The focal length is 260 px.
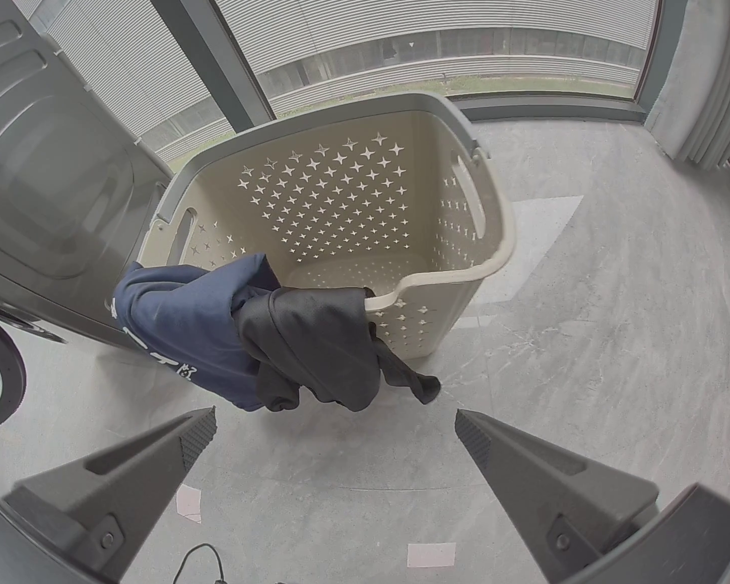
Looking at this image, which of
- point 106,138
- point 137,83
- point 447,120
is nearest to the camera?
point 447,120

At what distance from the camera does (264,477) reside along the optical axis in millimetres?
434

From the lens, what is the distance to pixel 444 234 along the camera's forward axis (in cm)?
38.0

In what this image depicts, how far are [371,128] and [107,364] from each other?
102.6 cm

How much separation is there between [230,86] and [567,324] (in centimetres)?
94.4

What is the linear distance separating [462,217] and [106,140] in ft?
1.984

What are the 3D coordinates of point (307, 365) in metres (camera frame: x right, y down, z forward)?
(-0.052, 0.069, 0.234)

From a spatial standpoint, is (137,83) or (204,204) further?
(137,83)

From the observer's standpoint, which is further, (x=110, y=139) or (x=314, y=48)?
(x=314, y=48)

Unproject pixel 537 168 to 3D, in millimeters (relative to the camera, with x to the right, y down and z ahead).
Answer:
(489, -334, 623)

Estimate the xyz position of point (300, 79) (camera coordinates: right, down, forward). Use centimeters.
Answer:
(-18.0, -65.5, 64.4)

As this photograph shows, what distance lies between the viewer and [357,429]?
452 mm

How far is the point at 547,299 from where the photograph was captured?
0.486 m

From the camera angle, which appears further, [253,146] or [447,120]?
[253,146]

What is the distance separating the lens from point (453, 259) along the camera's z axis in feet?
1.152

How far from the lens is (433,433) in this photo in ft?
1.411

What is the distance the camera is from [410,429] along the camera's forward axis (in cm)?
43.9

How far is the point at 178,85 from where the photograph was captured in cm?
53.6

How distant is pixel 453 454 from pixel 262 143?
0.578 metres

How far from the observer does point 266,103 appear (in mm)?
681

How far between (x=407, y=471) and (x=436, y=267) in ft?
1.204

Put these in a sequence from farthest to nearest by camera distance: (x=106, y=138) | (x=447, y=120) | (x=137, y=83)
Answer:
(x=137, y=83) > (x=106, y=138) > (x=447, y=120)

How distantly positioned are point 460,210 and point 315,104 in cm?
72.8
